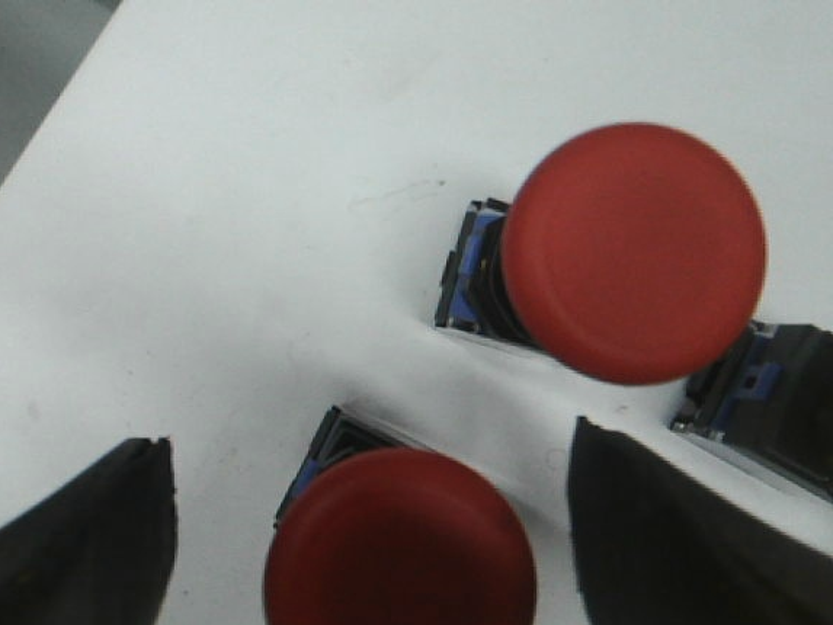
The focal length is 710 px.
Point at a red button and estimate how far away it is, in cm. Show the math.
Position in the image: (634, 243)
Edge pixels: (518, 194), (752, 311)
Span in pixels = sqrt((752 - 518)**2 + (311 - 194)**2) = 262 px
Real span ~ 3.8 cm
Depth = focal length * real span / span in pixels = 710 * 3.8 / 262 = 10.3 cm
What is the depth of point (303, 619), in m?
0.098
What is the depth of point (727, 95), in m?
0.183
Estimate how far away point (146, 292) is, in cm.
17.3
